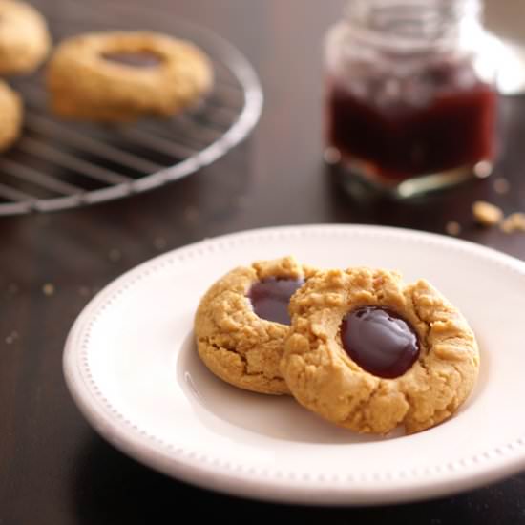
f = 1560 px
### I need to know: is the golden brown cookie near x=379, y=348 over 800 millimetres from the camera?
Nope

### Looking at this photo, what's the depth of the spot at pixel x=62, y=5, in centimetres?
79.7 centimetres

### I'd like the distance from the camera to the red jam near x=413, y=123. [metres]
0.596 metres

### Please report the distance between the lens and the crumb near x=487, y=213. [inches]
23.2 inches

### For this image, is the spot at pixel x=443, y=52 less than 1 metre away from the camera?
Yep

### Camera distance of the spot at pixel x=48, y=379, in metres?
0.503 metres

